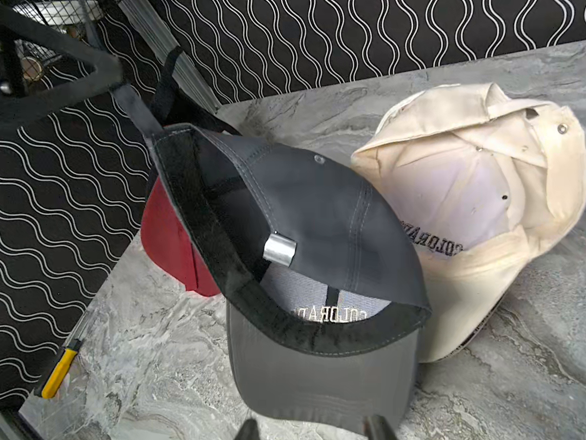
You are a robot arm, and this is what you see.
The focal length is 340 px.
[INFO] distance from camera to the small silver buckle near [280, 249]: 8.9 inches.
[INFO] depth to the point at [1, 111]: 9.0 inches.
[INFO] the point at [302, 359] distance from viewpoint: 11.1 inches.
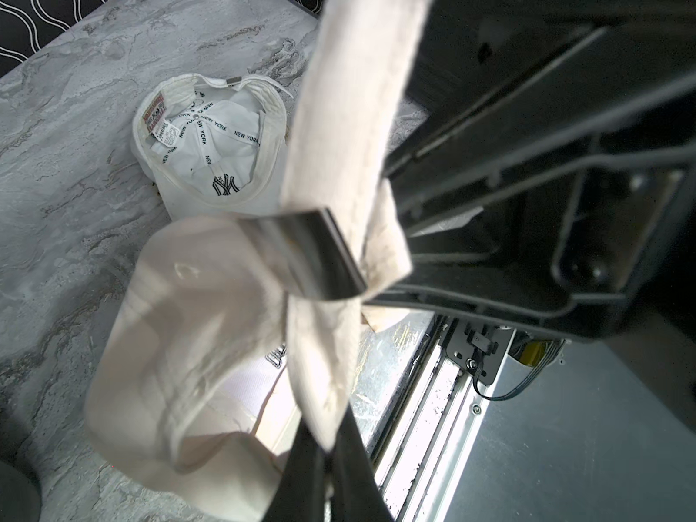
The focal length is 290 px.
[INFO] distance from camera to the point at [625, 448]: 15.7 inches.
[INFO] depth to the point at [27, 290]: 12.9 inches.
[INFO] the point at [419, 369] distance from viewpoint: 15.1 inches.
